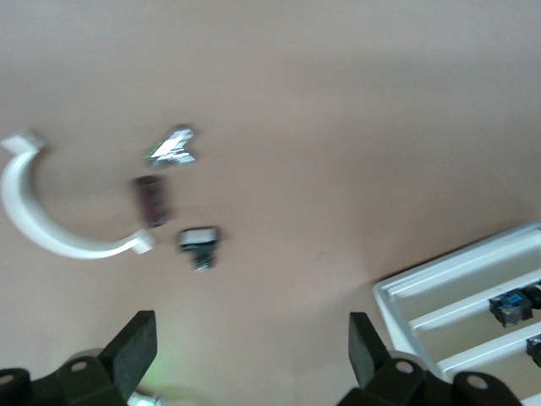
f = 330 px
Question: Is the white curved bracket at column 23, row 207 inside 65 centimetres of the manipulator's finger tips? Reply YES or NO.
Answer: YES

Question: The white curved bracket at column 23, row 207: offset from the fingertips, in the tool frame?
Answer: left 29.6 centimetres, then up 4.0 centimetres, then forward 23.7 centimetres

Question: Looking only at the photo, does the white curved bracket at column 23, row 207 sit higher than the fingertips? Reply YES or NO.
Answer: YES

